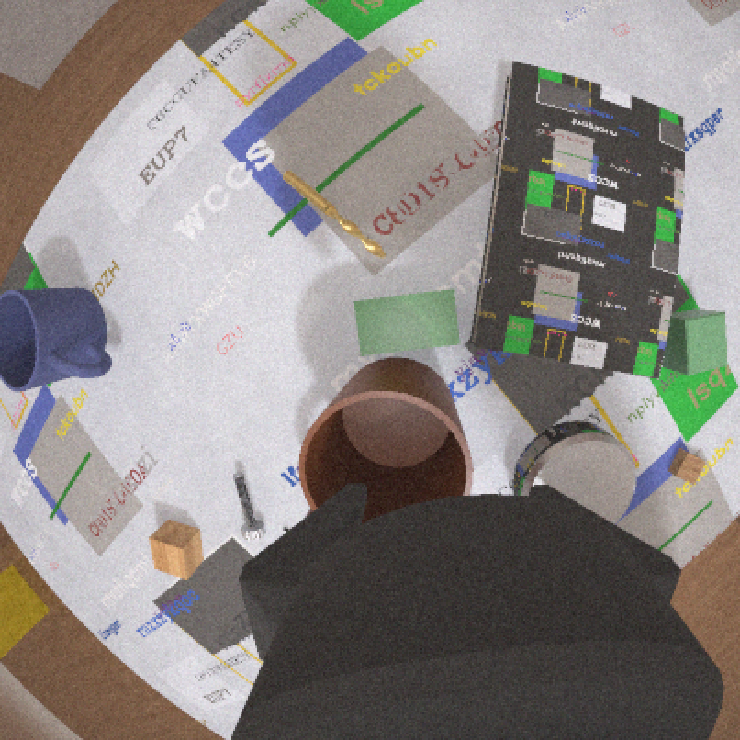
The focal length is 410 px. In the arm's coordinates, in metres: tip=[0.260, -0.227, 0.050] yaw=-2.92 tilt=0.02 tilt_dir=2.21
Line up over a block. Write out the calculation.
Block: at (406, 322)
Spot straight below the gripper: (434, 394)
Offset right in the image: about -0.019 m
Offset up in the image: about 0.048 m
Image right, in the arm's axes = (cos(yaw), sin(yaw)) = (cos(-2.92), sin(-2.92)) = (-0.976, -0.220)
Image up, in the arm's axes = (-sin(yaw), cos(yaw)) = (0.220, -0.976)
Move = offset right * image right + offset up * image up = -0.019 * (-0.976, -0.220) + 0.048 * (0.220, -0.976) = (0.029, -0.043) m
New position = tip + move = (0.260, -0.227) + (0.029, -0.043) = (0.289, -0.270) m
Distance to move = sqrt(0.029^2 + (-0.043)^2) = 0.052 m
Already lined up (within 0.02 m)? 0.052 >= 0.02, so no
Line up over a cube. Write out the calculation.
Cube: at (696, 342)
Spot straight below the gripper: (434, 394)
Offset right in the image: about 0.171 m
Offset up in the image: about 0.044 m
Image right, in the arm's axes = (cos(yaw), sin(yaw)) = (cos(-2.92), sin(-2.92)) = (-0.976, -0.220)
Image up, in the arm's axes = (-sin(yaw), cos(yaw)) = (0.220, -0.976)
Move = offset right * image right + offset up * image up = 0.171 * (-0.976, -0.220) + 0.044 * (0.220, -0.976) = (-0.157, -0.081) m
New position = tip + move = (0.260, -0.227) + (-0.157, -0.081) = (0.103, -0.308) m
Distance to move = sqrt((-0.157)^2 + (-0.081)^2) = 0.177 m
Already lined up (within 0.02 m)? 0.177 >= 0.02, so no
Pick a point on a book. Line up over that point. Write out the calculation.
Book: at (583, 224)
Spot straight below the gripper: (434, 394)
Offset right in the image: about 0.089 m
Offset up in the image: about 0.112 m
Image right, in the arm's axes = (cos(yaw), sin(yaw)) = (cos(-2.92), sin(-2.92)) = (-0.976, -0.220)
Image up, in the arm's axes = (-sin(yaw), cos(yaw)) = (0.220, -0.976)
Move = offset right * image right + offset up * image up = 0.089 * (-0.976, -0.220) + 0.112 * (0.220, -0.976) = (-0.062, -0.129) m
New position = tip + move = (0.260, -0.227) + (-0.062, -0.129) = (0.198, -0.356) m
Distance to move = sqrt((-0.062)^2 + (-0.129)^2) = 0.143 m
Already lined up (within 0.02 m)? 0.143 >= 0.02, so no
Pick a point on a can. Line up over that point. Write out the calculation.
Can: at (579, 467)
Spot straight below the gripper: (434, 394)
Offset right in the image: about 0.093 m
Offset up in the image: about -0.039 m
Image right, in the arm's axes = (cos(yaw), sin(yaw)) = (cos(-2.92), sin(-2.92)) = (-0.976, -0.220)
Image up, in the arm's axes = (-sin(yaw), cos(yaw)) = (0.220, -0.976)
Move = offset right * image right + offset up * image up = 0.093 * (-0.976, -0.220) + (-0.039) * (0.220, -0.976) = (-0.099, 0.018) m
New position = tip + move = (0.260, -0.227) + (-0.099, 0.018) = (0.161, -0.209) m
Distance to move = sqrt((-0.099)^2 + 0.018^2) = 0.101 m
Already lined up (within 0.02 m)? 0.101 >= 0.02, so no
